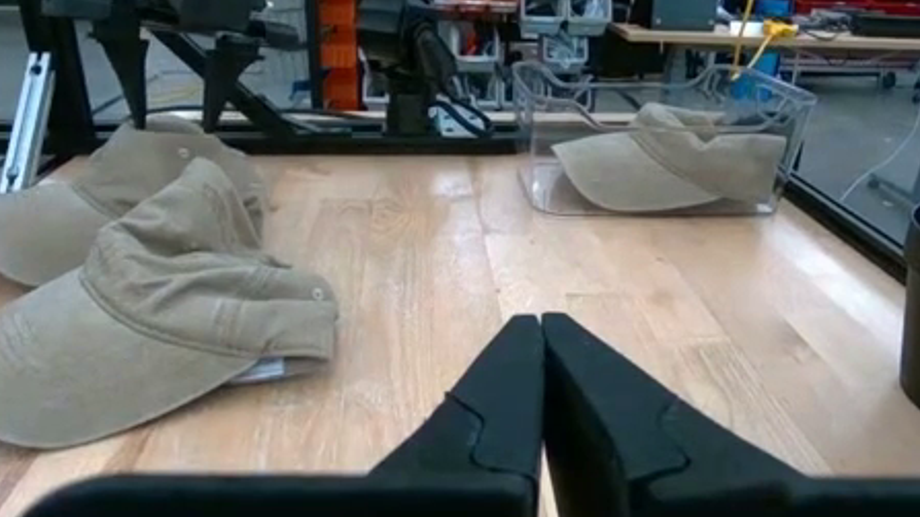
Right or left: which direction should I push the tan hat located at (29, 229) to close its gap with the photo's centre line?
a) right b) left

a) right

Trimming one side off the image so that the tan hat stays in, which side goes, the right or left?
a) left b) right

b) right

